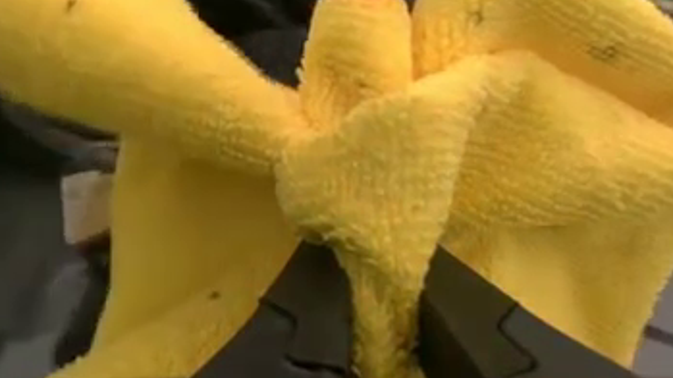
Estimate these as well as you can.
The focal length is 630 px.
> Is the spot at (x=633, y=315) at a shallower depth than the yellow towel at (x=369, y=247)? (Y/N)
N
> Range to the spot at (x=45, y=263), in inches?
16.6 in
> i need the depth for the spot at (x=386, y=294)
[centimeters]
8.9 cm
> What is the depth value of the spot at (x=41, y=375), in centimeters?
37.1 cm
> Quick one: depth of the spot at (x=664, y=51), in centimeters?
10.9 cm
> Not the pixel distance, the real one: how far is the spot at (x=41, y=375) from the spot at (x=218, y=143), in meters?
0.331 m
